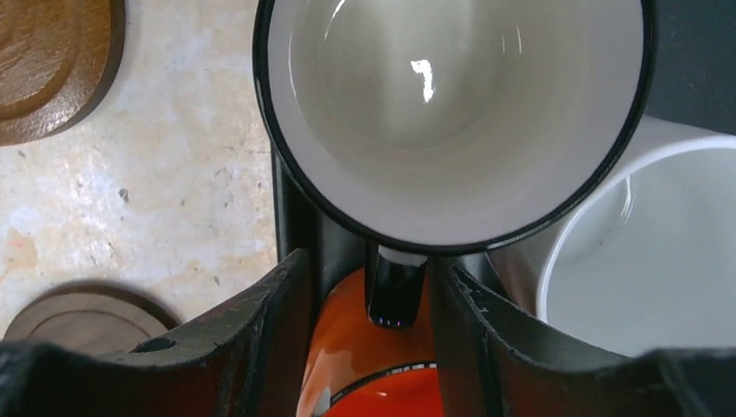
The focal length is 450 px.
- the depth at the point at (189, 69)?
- 18.6 cm.
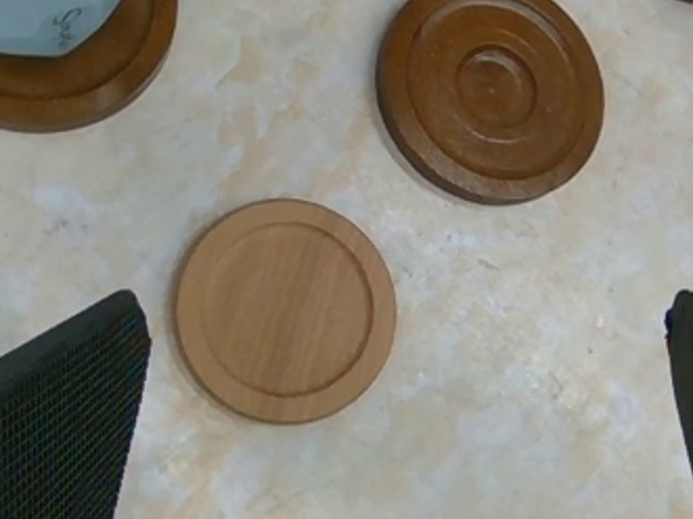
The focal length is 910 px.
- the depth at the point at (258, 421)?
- 36.1 cm.
